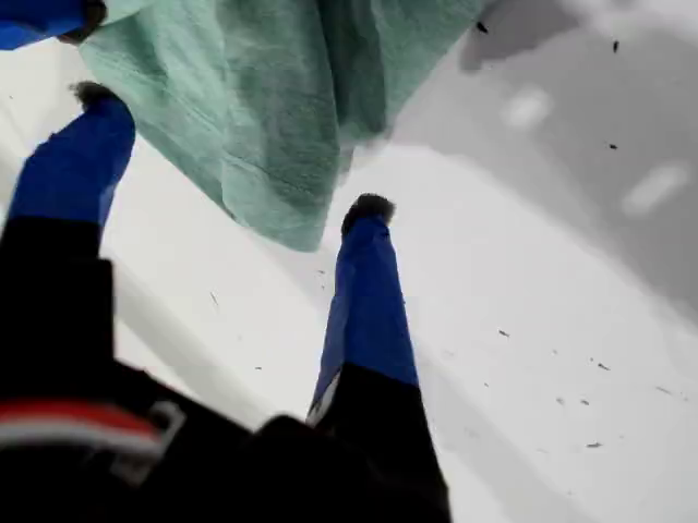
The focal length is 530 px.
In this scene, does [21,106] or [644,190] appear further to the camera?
[21,106]

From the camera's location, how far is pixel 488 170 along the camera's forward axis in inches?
7.22

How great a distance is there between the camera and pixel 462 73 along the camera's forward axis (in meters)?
0.17

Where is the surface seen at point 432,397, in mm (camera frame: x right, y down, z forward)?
(42, 66, 259)

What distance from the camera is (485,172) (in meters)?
0.18

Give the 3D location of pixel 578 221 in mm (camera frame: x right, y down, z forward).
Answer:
(78, -13, 180)

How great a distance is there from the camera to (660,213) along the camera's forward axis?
0.17 m

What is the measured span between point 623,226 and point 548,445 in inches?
4.55

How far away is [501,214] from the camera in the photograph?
0.626ft

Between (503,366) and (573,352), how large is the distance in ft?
0.10

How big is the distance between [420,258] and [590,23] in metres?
0.10

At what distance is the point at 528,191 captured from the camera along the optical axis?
0.18 m

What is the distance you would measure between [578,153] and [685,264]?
5.1 centimetres

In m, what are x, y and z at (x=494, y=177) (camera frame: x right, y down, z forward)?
(0.051, -0.029, 0.184)

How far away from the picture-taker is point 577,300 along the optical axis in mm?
195

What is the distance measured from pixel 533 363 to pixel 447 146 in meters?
0.10

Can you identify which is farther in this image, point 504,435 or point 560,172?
point 504,435

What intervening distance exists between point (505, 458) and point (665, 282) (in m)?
0.12

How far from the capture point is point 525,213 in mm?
186

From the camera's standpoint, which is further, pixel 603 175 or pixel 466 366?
pixel 466 366

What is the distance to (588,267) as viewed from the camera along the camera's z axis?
0.19 m
